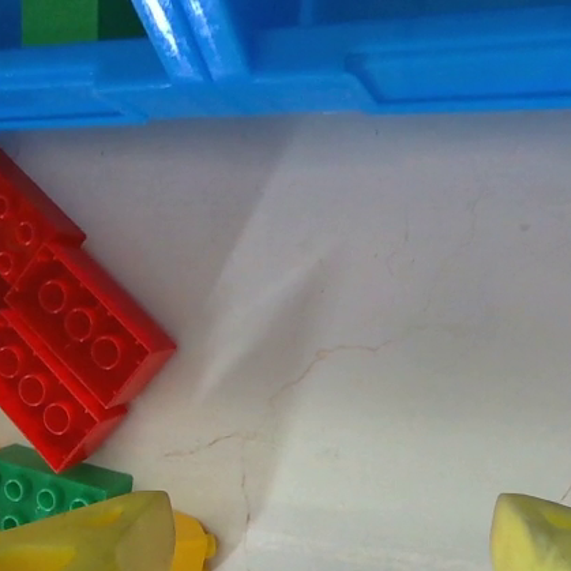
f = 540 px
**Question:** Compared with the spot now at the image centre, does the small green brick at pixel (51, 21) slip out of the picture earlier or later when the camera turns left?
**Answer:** later

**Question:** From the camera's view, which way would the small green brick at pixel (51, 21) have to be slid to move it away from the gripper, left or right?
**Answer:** left

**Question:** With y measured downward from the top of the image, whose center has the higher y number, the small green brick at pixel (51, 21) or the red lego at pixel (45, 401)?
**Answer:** the red lego

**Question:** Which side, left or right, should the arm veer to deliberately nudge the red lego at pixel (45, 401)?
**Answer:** left

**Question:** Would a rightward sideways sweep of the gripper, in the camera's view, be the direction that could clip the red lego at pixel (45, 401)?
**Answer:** no

